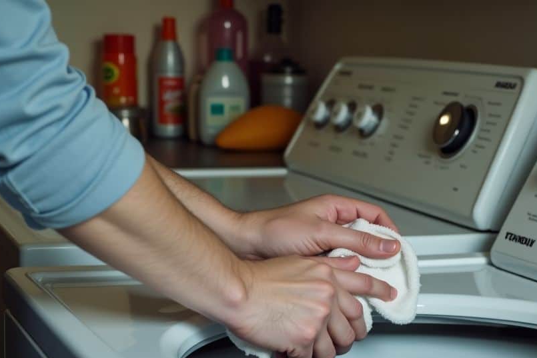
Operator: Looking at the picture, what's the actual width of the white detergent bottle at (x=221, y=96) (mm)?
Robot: 98
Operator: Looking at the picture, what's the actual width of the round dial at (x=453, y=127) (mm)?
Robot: 73
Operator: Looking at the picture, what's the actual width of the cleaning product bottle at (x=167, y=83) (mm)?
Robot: 65
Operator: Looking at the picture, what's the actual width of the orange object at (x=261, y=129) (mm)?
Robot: 81
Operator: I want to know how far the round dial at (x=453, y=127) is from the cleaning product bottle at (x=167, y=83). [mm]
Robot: 1055
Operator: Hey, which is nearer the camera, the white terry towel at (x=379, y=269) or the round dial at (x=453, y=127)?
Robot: white terry towel
